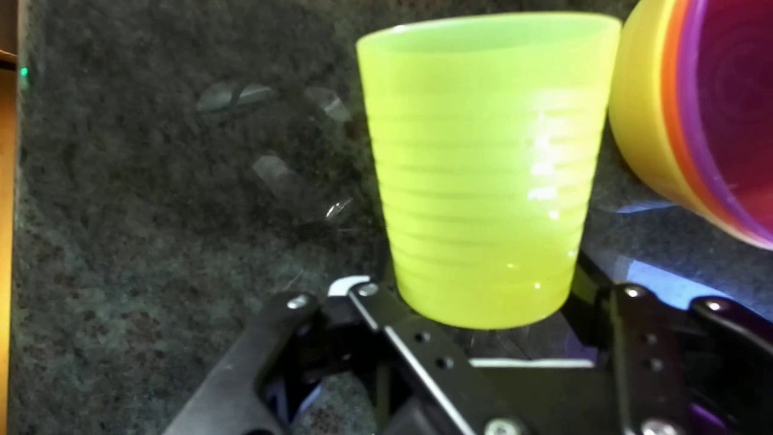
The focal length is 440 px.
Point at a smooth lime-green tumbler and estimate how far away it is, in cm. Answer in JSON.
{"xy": [487, 85], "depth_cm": 9.4}
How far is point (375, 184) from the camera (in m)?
0.177
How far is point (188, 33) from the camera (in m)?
0.161
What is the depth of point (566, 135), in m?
0.104
